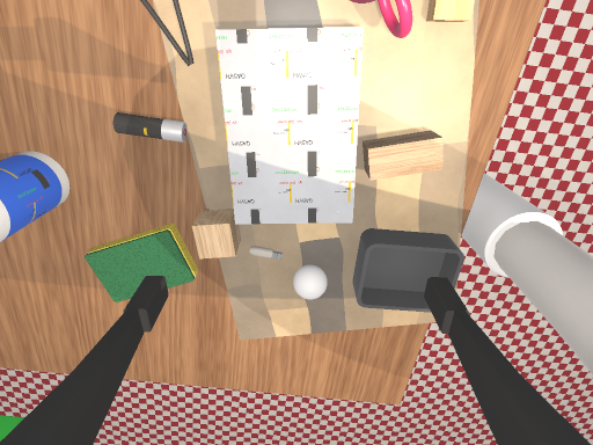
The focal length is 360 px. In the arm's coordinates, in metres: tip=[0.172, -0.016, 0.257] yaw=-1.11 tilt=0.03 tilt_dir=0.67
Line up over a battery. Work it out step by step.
Battery: at (149, 126)
Spot straight below the gripper: (298, 134)
Error right in the image ≈ -0.153 m
Error up in the image ≈ 0.004 m
Image right, in the arm's axes = (cos(yaw), sin(yaw)) = (cos(-1.11), sin(-1.11)) = (0.445, -0.896)
Image up, in the arm's axes = (-sin(yaw), cos(yaw)) = (0.896, 0.445)
Move = error right · image right + error up · image up = -0.153 · (0.445, -0.896) + 0.004 · (0.896, 0.445) = (-0.065, 0.139) m
Target = tip + move = (0.172, -0.016) + (-0.065, 0.139) = (0.107, 0.123) m
Distance to move = √((-0.065)² + 0.139²) = 0.153 m
Lined up before moving (within 0.02 m)? 0.153 ≥ 0.02, so no
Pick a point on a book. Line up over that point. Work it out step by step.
Book: at (291, 122)
Spot straight below the gripper: (298, 134)
Error right in the image ≈ -0.008 m
Error up in the image ≈ 0.012 m
Image right, in the arm's axes = (cos(yaw), sin(yaw)) = (cos(-1.11), sin(-1.11)) = (0.445, -0.896)
Image up, in the arm's axes = (-sin(yaw), cos(yaw)) = (0.896, 0.445)
Move = error right · image right + error up · image up = -0.008 · (0.445, -0.896) + 0.012 · (0.896, 0.445) = (0.007, 0.013) m
Target = tip + move = (0.172, -0.016) + (0.007, 0.013) = (0.179, -0.003) m
Distance to move = √(0.007² + 0.013²) = 0.015 m
Lined up before moving (within 0.02 m)? 0.015 < 0.02, so yes
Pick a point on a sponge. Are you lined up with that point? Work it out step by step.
Sponge: at (141, 260)
Spot straight below the gripper: (298, 134)
Error right in the image ≈ -0.189 m
Error up in the image ≈ -0.154 m
Image right, in the arm's axes = (cos(yaw), sin(yaw)) = (cos(-1.11), sin(-1.11)) = (0.445, -0.896)
Image up, in the arm's axes = (-sin(yaw), cos(yaw)) = (0.896, 0.445)
Move = error right · image right + error up · image up = -0.189 · (0.445, -0.896) + (-0.154) · (0.896, 0.445) = (-0.222, 0.101) m
Target = tip + move = (0.172, -0.016) + (-0.222, 0.101) = (-0.050, 0.085) m
Distance to move = √((-0.222)² + 0.101²) = 0.244 m
Lined up (within 0.02 m)? 0.244 ≥ 0.02, so no
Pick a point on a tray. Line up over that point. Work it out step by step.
Tray: at (402, 268)
Spot straight below the gripper: (298, 134)
Error right in the image ≈ 0.134 m
Error up in the image ≈ -0.176 m
Image right, in the arm's axes = (cos(yaw), sin(yaw)) = (cos(-1.11), sin(-1.11)) = (0.445, -0.896)
Image up, in the arm's axes = (-sin(yaw), cos(yaw)) = (0.896, 0.445)
Move = error right · image right + error up · image up = 0.134 · (0.445, -0.896) + (-0.176) · (0.896, 0.445) = (-0.098, -0.198) m
Target = tip + move = (0.172, -0.016) + (-0.098, -0.198) = (0.074, -0.214) m
Distance to move = √((-0.098)² + (-0.198)²) = 0.221 m
Lined up before moving (within 0.02 m)? 0.221 ≥ 0.02, so no
